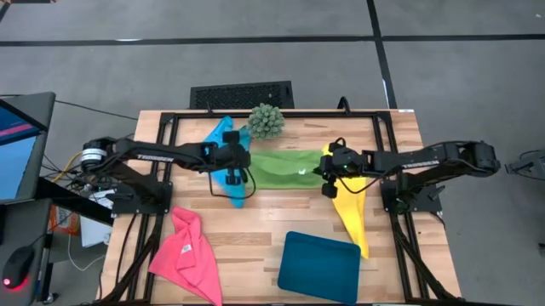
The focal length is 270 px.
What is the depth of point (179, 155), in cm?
74.3
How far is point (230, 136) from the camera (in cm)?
90.7
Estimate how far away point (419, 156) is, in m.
0.732
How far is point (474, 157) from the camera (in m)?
0.692
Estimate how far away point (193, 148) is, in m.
0.769
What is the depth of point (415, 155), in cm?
74.2
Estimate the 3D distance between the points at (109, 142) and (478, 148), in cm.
95.7
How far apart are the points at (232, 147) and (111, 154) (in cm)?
32.5
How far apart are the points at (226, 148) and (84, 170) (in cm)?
35.4
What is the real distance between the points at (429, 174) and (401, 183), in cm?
10.0
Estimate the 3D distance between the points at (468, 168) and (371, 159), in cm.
23.9
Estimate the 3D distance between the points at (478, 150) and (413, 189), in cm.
23.6
